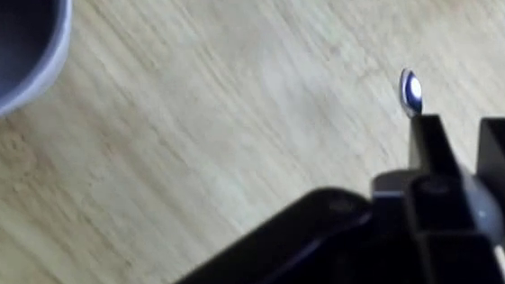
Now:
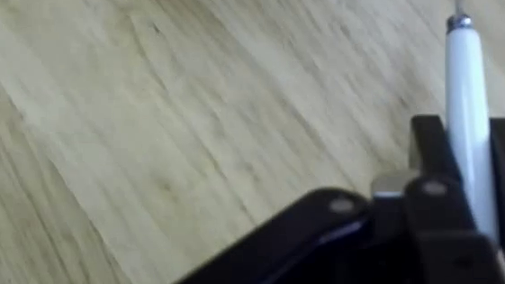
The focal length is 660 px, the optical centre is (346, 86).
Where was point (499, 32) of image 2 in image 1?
[190, 211]
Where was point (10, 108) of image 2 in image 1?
out of view
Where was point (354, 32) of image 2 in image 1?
[94, 220]
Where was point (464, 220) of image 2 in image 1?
on the gripper
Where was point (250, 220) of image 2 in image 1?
out of view
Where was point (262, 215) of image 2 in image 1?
out of view
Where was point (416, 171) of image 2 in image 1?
on the gripper
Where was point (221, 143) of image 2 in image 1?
out of view
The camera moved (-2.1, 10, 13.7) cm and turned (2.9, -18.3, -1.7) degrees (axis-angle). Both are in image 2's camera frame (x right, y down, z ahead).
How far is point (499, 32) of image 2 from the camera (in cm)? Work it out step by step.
In image 1: (190, 211)
Lens distortion: small
Without the rotation = (190, 211) rotated by (-2.9, 18.3, 1.7) degrees = (399, 241)
Shift in y = 241 − 32 = 209 px
Pixels from centre = 241 − 86 = 155 px
Depth = (focal length × move down − pixels from centre × move ahead) / shift = (660 × 10 − 155 × 13.7) / 209 = (6600 − 2123.5) / 209 = 4476.5 / 209 = 21.4 cm
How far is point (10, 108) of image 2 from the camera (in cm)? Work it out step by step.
In image 1: out of view, so can't triangulate
Depth by eye ≈ 21.0 cm
